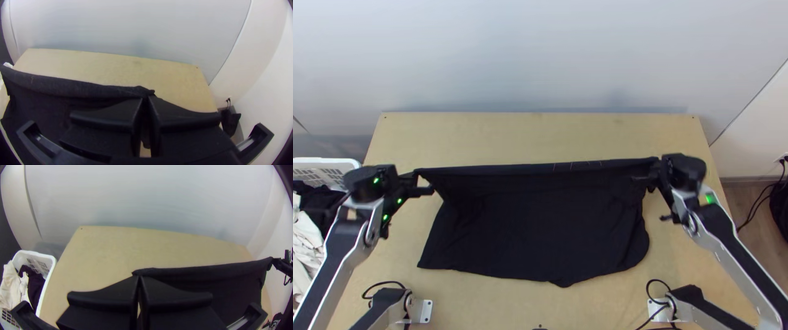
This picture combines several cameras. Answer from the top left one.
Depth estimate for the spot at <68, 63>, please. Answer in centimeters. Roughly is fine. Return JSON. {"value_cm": 37}
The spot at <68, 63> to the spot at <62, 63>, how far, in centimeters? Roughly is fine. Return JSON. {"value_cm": 3}
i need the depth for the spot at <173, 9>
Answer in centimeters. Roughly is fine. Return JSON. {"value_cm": 39}
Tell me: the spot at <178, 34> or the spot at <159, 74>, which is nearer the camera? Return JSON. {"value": "spot at <159, 74>"}
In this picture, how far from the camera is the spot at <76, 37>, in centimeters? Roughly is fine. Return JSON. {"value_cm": 44}
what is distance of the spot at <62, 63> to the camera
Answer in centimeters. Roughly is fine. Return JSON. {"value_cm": 36}
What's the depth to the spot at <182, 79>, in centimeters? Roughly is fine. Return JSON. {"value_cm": 41}
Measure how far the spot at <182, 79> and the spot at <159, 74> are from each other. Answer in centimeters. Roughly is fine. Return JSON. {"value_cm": 10}
